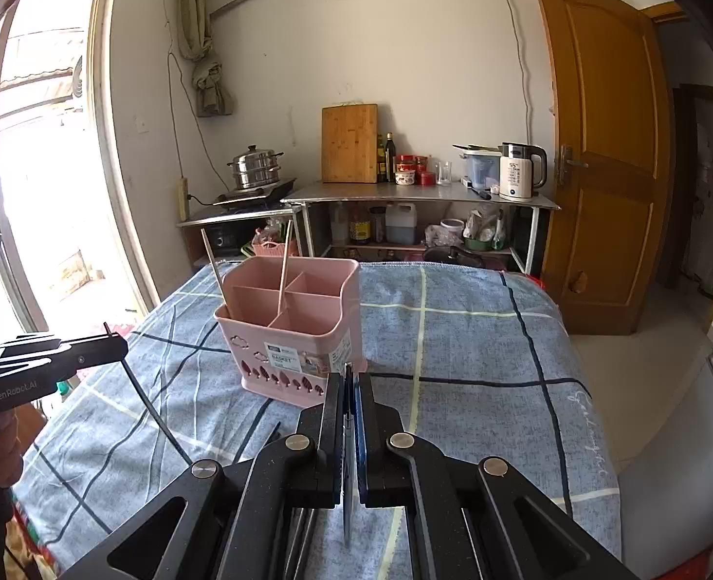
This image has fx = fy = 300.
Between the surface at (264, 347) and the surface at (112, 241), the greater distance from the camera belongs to the surface at (112, 241).
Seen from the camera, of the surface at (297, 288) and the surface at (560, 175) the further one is the surface at (560, 175).
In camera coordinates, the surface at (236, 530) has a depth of 1.6 inches.
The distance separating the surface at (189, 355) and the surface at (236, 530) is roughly 16.8 inches.
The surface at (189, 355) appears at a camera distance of 15.6 inches.
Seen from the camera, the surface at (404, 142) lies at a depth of 56.4 inches.
